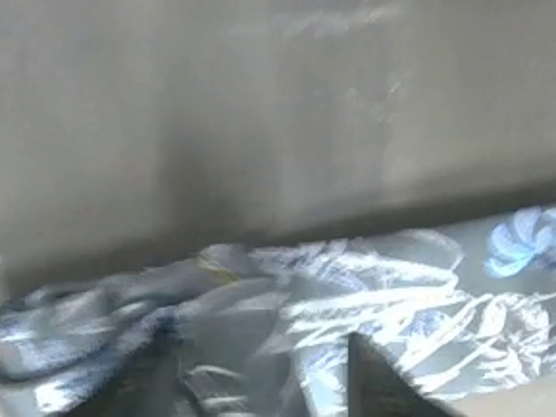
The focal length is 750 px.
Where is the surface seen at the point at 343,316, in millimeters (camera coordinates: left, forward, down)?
(-14, 162, 23)

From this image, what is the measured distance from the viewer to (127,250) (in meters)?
0.15

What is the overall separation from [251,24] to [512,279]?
0.08 metres

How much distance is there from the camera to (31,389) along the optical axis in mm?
141

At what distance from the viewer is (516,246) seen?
162 millimetres

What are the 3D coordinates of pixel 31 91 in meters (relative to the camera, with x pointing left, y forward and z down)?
(0.044, 0.132, -0.021)

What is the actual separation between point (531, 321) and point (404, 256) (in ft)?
0.13

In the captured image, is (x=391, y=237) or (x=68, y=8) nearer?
(x=68, y=8)

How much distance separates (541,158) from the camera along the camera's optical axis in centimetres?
16.4

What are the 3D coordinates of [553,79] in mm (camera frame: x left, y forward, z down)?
(-55, 155, -26)

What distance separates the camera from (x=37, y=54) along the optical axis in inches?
5.10

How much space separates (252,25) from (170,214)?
0.04 meters

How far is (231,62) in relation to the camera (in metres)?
0.14

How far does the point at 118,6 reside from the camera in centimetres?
12.8

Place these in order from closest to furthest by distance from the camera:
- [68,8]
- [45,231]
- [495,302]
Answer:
[68,8] < [45,231] < [495,302]

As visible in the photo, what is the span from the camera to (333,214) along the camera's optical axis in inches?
6.30

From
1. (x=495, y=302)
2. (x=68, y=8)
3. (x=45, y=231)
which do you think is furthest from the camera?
(x=495, y=302)

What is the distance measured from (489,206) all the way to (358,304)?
0.121 feet

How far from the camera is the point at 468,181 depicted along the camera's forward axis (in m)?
0.16

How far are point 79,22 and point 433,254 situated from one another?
0.08 meters

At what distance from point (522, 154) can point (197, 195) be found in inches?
2.74

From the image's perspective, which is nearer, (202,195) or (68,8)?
(68,8)
